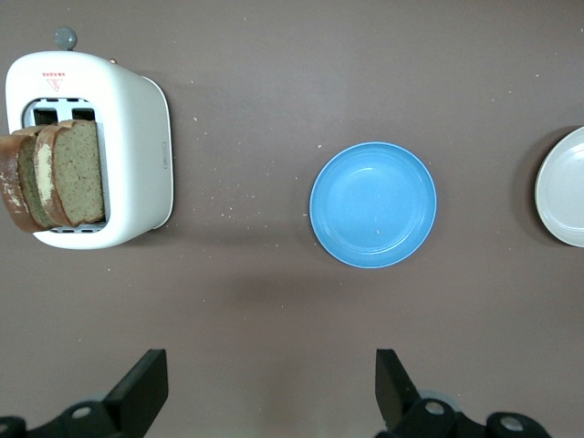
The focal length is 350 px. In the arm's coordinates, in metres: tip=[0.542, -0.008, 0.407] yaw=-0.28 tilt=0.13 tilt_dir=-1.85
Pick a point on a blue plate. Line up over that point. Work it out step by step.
Blue plate: at (374, 192)
Spot straight below the gripper: (288, 206)
Offset right in the picture ≈ 0.136 m
Offset up in the picture ≈ 0.022 m
Picture right, in the arm's axes = (cos(yaw), sin(yaw)) = (cos(-0.28), sin(-0.28)) = (0.961, -0.276)
Picture up, in the arm's axes = (-sin(yaw), cos(yaw)) = (0.276, 0.961)
Move = offset right × picture right + offset up × picture up = 0.136 × (0.961, -0.276) + 0.022 × (0.276, 0.961) = (0.137, -0.016) m
Target = tip + move = (0.542, -0.008) + (0.137, -0.016) = (0.679, -0.024) m
Distance to move = √(0.137² + (-0.016)²) = 0.138 m
Lined up before moving (within 0.02 m)? 0.138 ≥ 0.02, so no
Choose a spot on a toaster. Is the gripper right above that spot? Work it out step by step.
Toaster: at (56, 86)
Spot straight below the gripper: (288, 206)
Offset right in the picture ≈ -0.245 m
Offset up in the picture ≈ 0.164 m
Picture right, in the arm's axes = (cos(yaw), sin(yaw)) = (cos(-0.28), sin(-0.28)) = (0.961, -0.276)
Picture up, in the arm's axes = (-sin(yaw), cos(yaw)) = (0.276, 0.961)
Move = offset right × picture right + offset up × picture up = -0.245 × (0.961, -0.276) + 0.164 × (0.276, 0.961) = (-0.190, 0.225) m
Target = tip + move = (0.542, -0.008) + (-0.190, 0.225) = (0.352, 0.217) m
Distance to move = √((-0.190)² + 0.225²) = 0.294 m
Lined up (within 0.02 m)? 0.294 ≥ 0.02, so no
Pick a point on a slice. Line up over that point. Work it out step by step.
Slice: at (66, 151)
Spot straight below the gripper: (288, 206)
Offset right in the picture ≈ -0.212 m
Offset up in the picture ≈ 0.095 m
Picture right, in the arm's axes = (cos(yaw), sin(yaw)) = (cos(-0.28), sin(-0.28)) = (0.961, -0.276)
Picture up, in the arm's axes = (-sin(yaw), cos(yaw)) = (0.276, 0.961)
Move = offset right × picture right + offset up × picture up = -0.212 × (0.961, -0.276) + 0.095 × (0.276, 0.961) = (-0.178, 0.150) m
Target = tip + move = (0.542, -0.008) + (-0.178, 0.150) = (0.364, 0.142) m
Distance to move = √((-0.178)² + 0.150²) = 0.233 m
Lined up before moving (within 0.02 m)? 0.233 ≥ 0.02, so no
